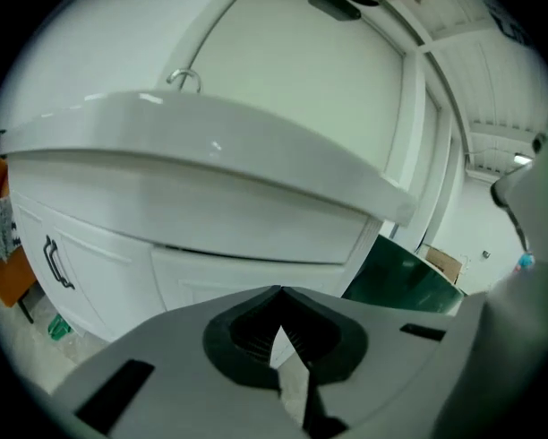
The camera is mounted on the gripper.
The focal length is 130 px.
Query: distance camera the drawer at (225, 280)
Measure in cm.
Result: About 17.2 cm
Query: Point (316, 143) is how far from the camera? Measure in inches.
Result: About 4.0 in
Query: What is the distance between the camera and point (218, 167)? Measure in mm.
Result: About 94 mm
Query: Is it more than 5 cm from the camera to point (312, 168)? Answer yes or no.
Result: Yes
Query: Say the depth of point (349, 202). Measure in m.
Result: About 0.131 m
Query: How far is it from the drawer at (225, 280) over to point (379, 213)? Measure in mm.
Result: About 226 mm
